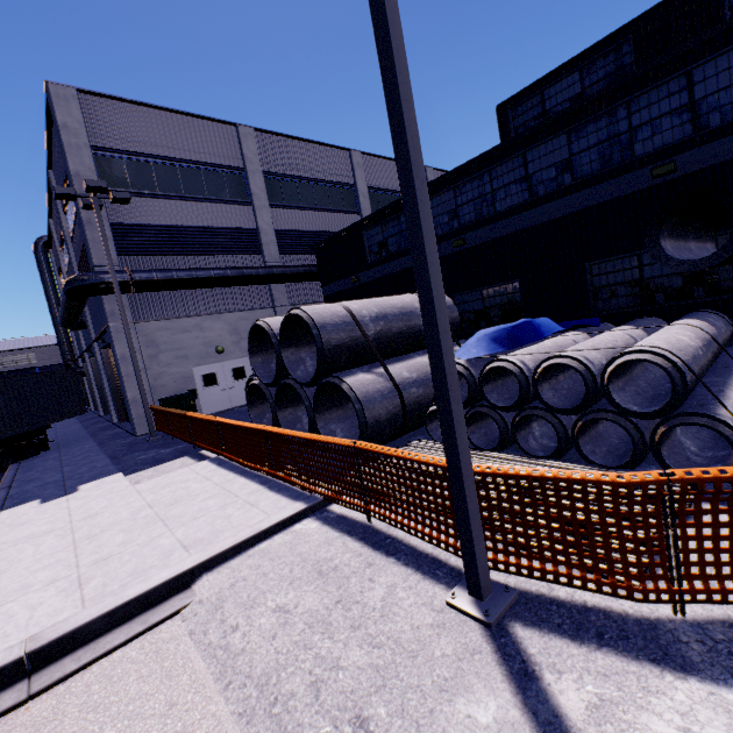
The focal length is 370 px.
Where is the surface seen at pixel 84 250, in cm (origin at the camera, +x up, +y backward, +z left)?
(575, -1858, 1398)

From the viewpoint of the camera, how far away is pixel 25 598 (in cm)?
506

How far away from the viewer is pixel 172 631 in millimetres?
4284

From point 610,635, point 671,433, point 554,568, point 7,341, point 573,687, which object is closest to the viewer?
point 573,687

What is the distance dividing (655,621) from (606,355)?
174 inches

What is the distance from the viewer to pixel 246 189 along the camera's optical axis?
20.9 metres

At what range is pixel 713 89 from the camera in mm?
8215

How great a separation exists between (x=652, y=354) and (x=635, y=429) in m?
1.18

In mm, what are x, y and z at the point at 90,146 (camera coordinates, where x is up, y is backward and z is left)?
(9490, -16123, 11877)

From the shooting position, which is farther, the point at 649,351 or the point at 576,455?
the point at 576,455

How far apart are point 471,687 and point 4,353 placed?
65.8 m

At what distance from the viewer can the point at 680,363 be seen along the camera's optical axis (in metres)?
5.11

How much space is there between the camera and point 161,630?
4.34 meters

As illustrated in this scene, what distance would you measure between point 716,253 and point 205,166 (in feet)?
70.1

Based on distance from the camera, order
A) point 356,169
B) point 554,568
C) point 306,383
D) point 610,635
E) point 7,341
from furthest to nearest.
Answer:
point 7,341
point 356,169
point 306,383
point 554,568
point 610,635

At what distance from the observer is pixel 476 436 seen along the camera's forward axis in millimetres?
7898

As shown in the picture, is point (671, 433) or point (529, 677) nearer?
point (529, 677)

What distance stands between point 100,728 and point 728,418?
25.3 ft

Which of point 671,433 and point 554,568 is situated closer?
point 554,568

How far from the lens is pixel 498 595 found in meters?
3.66

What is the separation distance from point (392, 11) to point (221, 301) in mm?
18259

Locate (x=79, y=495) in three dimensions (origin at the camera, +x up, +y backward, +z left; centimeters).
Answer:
(-318, -926, 710)

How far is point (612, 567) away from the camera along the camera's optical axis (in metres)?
3.32
